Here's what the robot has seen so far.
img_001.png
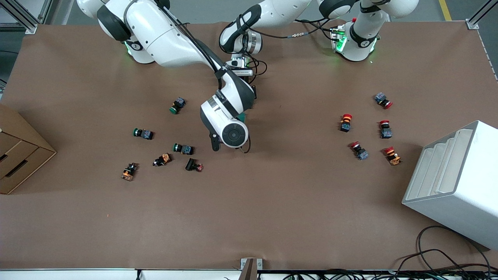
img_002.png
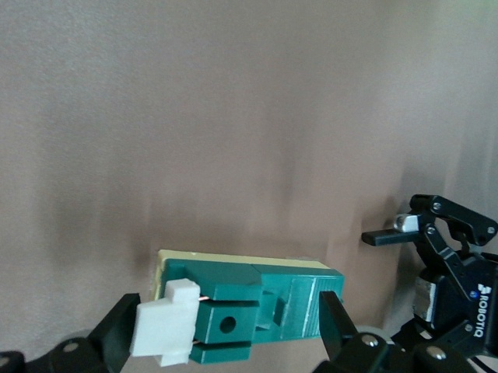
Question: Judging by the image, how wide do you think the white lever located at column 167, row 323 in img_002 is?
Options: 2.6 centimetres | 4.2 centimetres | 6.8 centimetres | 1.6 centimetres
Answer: 2.6 centimetres

